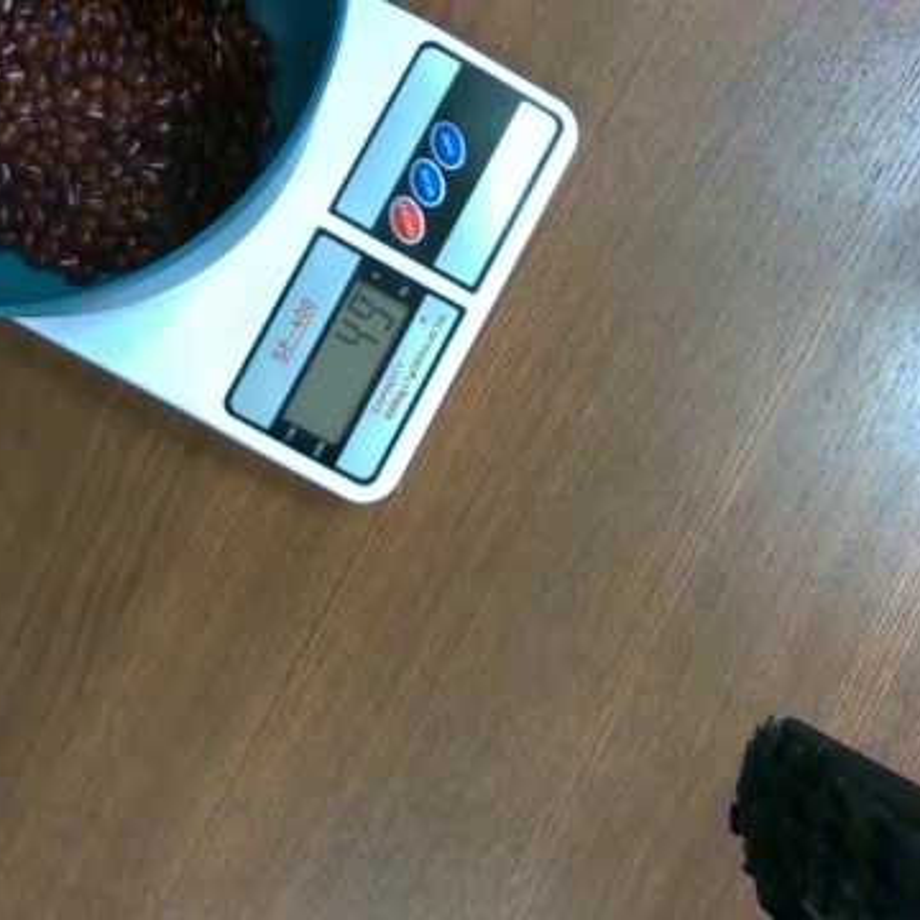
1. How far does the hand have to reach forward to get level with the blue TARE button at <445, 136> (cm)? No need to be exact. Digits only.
22
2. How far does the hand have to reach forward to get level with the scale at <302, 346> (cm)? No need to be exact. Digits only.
19
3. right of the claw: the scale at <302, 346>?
No
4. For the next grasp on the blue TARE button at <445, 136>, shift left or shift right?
right
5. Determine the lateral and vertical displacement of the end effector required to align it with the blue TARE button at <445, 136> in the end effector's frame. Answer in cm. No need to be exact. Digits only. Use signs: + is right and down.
(3, -5)
